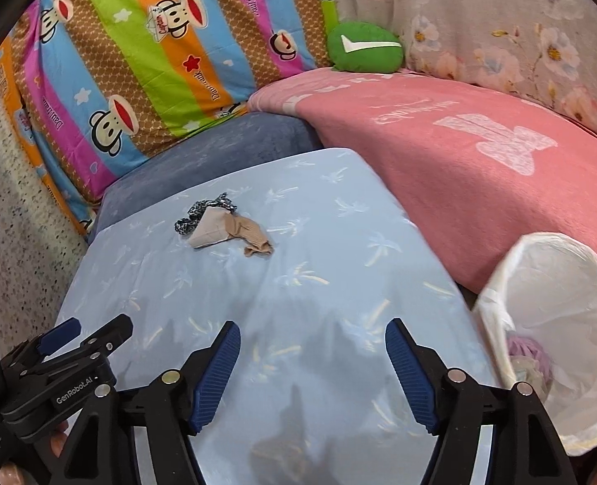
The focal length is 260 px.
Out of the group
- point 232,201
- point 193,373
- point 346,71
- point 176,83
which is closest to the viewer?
point 193,373

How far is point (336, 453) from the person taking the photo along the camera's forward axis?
5.49 inches

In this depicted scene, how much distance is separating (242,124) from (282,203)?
0.62 m

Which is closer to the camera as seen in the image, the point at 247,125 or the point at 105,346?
the point at 105,346

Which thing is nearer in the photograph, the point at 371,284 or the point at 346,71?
the point at 371,284

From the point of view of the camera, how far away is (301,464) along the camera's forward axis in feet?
0.45

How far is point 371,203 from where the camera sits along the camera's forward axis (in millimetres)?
338

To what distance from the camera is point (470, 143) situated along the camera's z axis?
1.068 ft

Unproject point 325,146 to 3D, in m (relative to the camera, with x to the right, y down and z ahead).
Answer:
(0.075, -0.274, 0.696)

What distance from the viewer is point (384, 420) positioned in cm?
15.0

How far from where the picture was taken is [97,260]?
0.43 m

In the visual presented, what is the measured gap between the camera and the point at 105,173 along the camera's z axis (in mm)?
750

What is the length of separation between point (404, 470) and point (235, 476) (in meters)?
0.13

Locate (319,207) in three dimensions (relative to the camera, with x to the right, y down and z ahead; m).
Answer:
(0.029, -0.049, 0.354)

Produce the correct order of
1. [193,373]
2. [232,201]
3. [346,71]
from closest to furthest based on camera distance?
[193,373]
[232,201]
[346,71]

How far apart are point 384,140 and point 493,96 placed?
537mm

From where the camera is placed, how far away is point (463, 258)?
1.225ft

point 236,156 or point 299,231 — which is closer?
point 299,231

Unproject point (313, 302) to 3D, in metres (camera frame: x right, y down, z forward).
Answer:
(0.015, 0.058, 0.245)

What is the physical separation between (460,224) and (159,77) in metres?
1.00

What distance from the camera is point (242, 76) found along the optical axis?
0.86 m

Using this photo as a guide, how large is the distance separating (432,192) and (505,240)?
6.10 inches

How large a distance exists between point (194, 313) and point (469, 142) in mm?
472
